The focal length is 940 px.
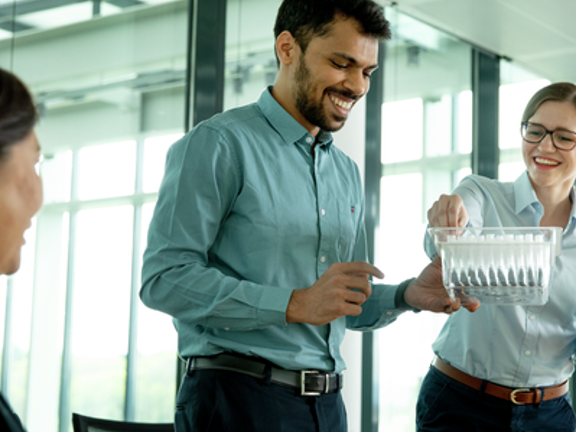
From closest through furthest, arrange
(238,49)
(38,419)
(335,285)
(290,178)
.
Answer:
(335,285) < (290,178) < (38,419) < (238,49)

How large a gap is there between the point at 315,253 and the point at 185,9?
2.36m

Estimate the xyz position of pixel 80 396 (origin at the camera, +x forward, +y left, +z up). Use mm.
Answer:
(3494, 760, -663)

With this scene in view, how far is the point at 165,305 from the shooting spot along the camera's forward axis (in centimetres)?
171

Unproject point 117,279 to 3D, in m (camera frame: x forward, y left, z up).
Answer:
(3.66, 0.65, -0.24)

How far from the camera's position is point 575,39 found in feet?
17.8

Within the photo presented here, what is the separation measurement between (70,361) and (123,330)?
0.90 ft

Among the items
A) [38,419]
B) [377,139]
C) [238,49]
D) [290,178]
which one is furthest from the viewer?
[377,139]

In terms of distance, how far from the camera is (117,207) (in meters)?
3.67

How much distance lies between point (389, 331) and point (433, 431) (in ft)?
8.79

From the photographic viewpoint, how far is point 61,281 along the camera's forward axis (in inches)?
135

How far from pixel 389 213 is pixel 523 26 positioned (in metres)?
1.36

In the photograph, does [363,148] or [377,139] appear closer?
[363,148]

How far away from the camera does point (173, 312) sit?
1711mm

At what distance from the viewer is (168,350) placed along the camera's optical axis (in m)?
3.83

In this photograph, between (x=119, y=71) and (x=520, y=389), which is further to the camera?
(x=119, y=71)

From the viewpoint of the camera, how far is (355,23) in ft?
6.27

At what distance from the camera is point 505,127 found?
578cm

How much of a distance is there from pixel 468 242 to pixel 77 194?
2263 mm

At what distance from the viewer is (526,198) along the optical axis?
233 cm

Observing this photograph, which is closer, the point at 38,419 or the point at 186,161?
the point at 186,161

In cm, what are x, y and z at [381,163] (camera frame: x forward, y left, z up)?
(490, -49, 27)

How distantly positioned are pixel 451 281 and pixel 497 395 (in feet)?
2.31
